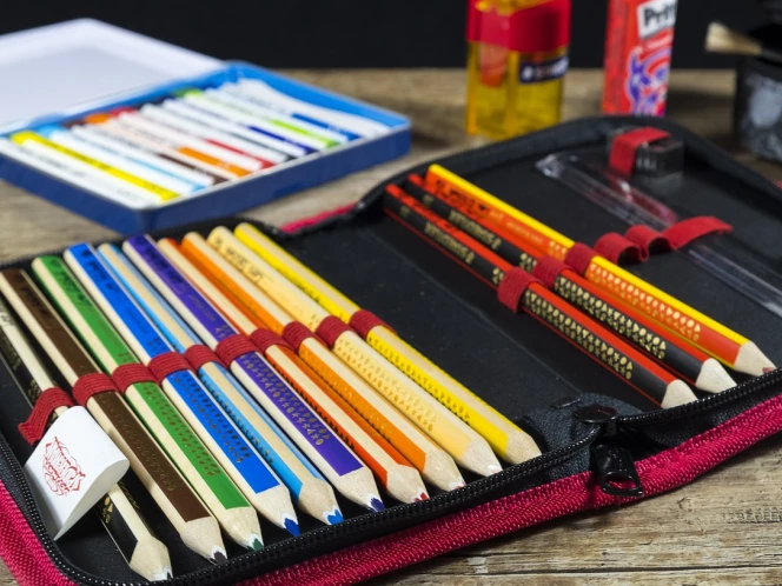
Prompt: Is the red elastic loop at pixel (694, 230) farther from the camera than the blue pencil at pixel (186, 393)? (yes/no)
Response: Yes

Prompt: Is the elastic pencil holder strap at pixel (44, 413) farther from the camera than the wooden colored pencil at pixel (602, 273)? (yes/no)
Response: No

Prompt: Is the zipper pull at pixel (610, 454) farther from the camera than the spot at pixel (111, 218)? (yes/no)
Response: No

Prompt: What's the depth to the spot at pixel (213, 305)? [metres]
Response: Approximately 0.65 m.

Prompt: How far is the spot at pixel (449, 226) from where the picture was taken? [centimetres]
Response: The spot at pixel (449, 226) sits about 72 cm away.

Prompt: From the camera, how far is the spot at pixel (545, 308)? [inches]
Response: Its depth is about 26 in.

